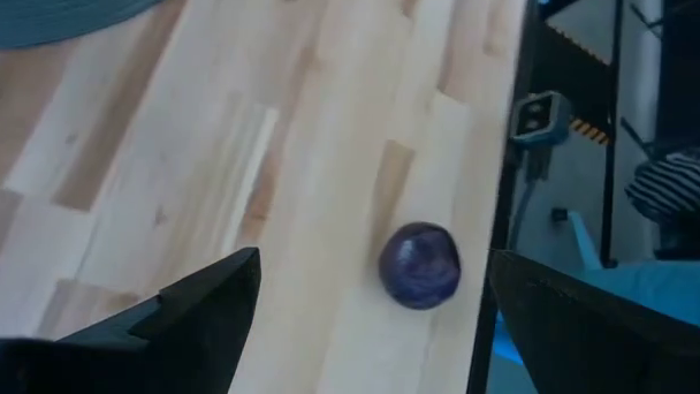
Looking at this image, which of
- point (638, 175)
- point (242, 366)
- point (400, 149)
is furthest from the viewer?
point (638, 175)

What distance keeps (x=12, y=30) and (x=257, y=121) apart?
0.15 meters

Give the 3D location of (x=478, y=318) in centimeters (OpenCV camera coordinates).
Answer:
(11.8, 11.2, 34.0)

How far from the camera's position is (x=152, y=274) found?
0.23 meters

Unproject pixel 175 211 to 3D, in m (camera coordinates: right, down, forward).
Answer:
(-0.115, 0.010, 0.246)

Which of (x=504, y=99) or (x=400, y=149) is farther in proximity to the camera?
(x=504, y=99)

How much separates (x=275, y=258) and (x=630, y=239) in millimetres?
2098

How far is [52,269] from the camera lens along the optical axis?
213 millimetres

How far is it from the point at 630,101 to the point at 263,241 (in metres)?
2.39

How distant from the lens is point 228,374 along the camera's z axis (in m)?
0.08

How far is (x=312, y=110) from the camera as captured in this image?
299 mm

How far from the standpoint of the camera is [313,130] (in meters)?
0.30

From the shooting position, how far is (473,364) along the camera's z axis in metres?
0.33

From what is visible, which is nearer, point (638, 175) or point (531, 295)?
point (531, 295)

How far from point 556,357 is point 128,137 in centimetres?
25.8

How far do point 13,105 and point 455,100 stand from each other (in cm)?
33.7

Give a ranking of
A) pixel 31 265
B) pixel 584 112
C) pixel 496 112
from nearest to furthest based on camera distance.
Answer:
pixel 31 265
pixel 496 112
pixel 584 112

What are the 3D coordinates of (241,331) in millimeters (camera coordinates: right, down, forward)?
(-27, 33, 91)

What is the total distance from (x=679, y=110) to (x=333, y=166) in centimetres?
239.8

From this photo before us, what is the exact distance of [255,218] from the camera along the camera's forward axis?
0.875ft

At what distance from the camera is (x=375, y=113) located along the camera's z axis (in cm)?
32.4

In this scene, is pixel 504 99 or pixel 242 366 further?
pixel 504 99

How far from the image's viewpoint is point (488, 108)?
0.38m
